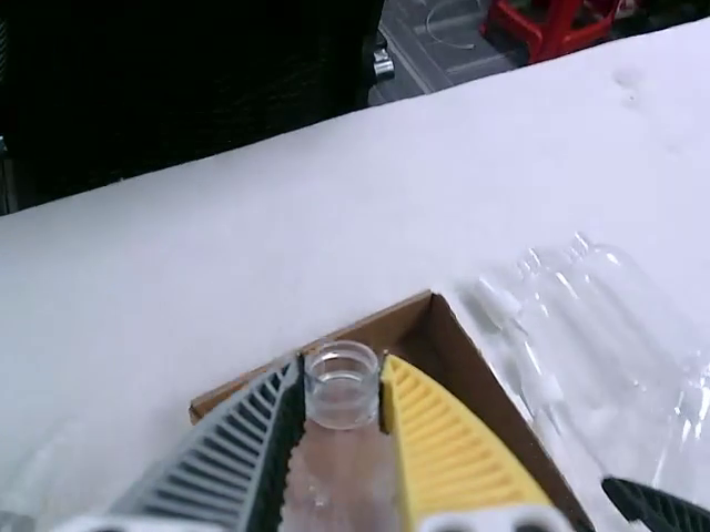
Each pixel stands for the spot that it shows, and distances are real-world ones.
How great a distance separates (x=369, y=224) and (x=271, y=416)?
0.298 meters

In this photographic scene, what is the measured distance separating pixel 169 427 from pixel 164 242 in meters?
0.147

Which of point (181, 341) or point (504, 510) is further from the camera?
point (181, 341)

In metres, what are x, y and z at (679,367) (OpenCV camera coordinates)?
(0.213, 0.063, 0.331)

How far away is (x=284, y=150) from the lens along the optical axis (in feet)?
1.417

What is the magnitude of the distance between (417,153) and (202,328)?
0.228 meters

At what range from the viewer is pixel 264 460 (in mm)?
90

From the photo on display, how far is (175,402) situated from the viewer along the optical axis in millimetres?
331

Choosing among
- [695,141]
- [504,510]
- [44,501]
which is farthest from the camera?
[695,141]

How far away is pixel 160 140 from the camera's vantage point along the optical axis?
1.636 ft

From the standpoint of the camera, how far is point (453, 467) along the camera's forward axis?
88 mm

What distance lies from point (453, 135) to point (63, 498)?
39.1 cm

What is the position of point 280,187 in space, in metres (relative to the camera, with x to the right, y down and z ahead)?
(-0.062, -0.069, 0.414)

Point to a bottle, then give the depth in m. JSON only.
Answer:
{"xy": [341, 390], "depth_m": 0.128}

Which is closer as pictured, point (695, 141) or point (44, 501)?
point (44, 501)

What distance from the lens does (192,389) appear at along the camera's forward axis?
337 mm

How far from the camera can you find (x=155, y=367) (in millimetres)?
346

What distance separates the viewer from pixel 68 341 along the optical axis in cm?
35.7
